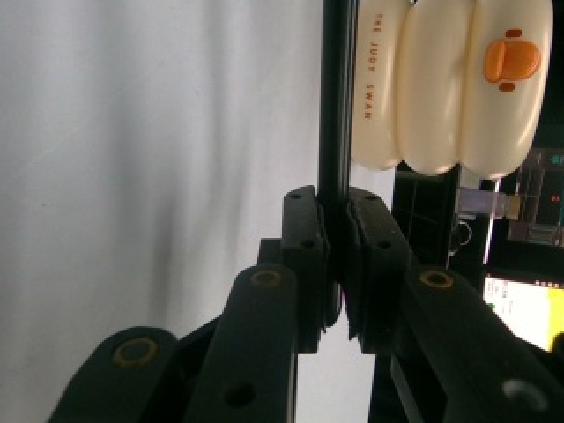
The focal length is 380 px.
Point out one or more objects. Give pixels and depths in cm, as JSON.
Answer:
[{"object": "lit screen", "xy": [534, 309], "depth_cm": 138.0}, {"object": "black handle", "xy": [337, 97], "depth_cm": 9.1}, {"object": "holder", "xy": [445, 83], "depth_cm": 17.4}]

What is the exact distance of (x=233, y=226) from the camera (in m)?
0.13

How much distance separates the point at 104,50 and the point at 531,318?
1.69 meters

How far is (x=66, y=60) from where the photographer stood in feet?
0.24

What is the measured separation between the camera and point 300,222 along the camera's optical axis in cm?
9.0

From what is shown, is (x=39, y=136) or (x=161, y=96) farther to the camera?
(x=161, y=96)

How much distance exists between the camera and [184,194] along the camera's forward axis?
0.11 metres

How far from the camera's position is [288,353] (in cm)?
5.6

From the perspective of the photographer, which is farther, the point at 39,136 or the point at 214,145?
the point at 214,145

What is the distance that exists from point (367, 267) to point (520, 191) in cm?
147.7

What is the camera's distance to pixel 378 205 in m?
0.10

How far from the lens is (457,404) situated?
0.164ft

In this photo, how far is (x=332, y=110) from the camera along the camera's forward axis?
92 millimetres

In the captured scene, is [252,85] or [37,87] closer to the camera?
[37,87]

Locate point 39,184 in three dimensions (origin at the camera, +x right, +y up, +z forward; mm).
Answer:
(-44, 5, 70)

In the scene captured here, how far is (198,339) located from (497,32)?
17.7 centimetres

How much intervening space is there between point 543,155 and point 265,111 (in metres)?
1.42

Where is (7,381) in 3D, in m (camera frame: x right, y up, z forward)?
(-0.049, -0.030, 0.069)
